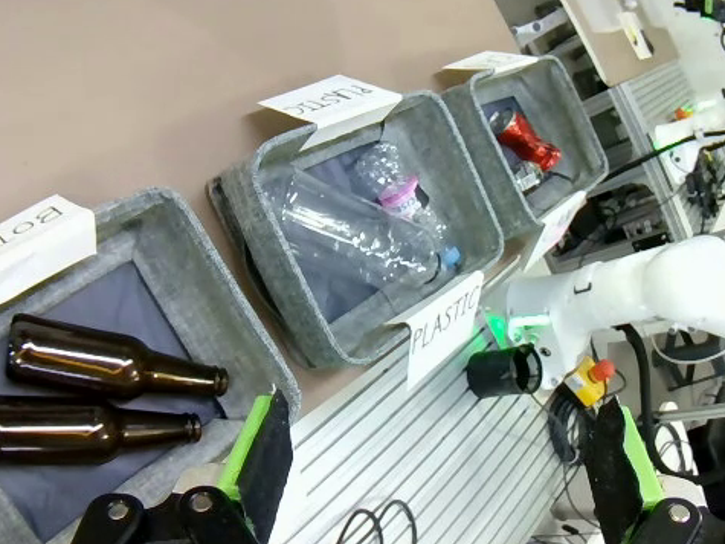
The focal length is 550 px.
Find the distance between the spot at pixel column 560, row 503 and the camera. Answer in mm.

Estimated at 728 mm.

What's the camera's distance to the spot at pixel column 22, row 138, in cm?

Close to 37.2 cm.

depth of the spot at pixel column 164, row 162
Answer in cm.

I'd say 45.5 cm.

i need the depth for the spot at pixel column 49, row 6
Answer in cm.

Maybe 40.7 cm.

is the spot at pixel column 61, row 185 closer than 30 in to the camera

yep

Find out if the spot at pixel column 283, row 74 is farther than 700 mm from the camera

nope

